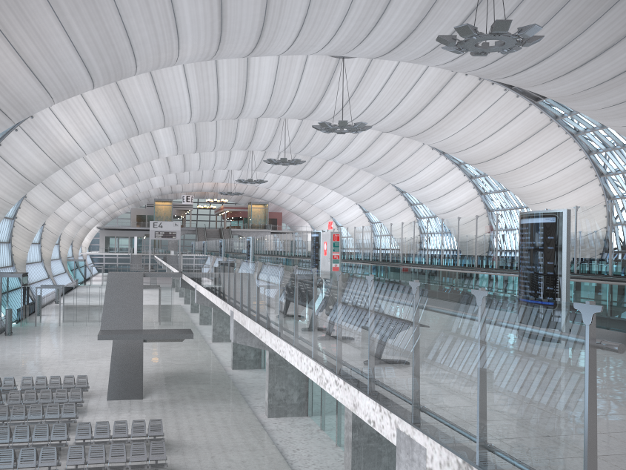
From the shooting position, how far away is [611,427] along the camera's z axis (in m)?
4.93

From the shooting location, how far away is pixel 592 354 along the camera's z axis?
9.82ft

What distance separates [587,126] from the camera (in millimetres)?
48247

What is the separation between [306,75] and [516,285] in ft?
119

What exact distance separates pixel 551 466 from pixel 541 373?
444 mm

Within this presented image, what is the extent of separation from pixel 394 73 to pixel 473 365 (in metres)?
44.6

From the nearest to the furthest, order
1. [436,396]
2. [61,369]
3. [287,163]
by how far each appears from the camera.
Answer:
[436,396] < [61,369] < [287,163]

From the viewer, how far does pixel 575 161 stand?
171 ft

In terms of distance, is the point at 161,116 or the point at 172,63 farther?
the point at 161,116

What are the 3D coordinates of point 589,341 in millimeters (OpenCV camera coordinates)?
(1245, 480, 2991)

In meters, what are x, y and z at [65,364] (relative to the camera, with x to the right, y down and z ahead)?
(-13.05, 6.82, 34.22)

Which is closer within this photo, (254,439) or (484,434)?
(484,434)

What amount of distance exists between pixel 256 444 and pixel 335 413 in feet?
9.11

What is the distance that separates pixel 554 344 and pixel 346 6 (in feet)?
94.6

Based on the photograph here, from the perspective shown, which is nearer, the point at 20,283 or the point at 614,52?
the point at 614,52

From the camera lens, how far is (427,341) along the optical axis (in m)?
4.64

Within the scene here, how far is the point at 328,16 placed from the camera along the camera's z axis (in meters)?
30.6

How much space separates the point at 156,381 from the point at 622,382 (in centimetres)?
2641

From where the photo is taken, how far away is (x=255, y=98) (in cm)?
4777

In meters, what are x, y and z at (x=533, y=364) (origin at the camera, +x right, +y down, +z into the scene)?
(1.13, 0.66, 3.39)

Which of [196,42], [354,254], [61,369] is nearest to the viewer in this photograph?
[354,254]

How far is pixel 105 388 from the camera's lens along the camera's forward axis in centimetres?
2868

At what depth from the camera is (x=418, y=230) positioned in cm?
2007
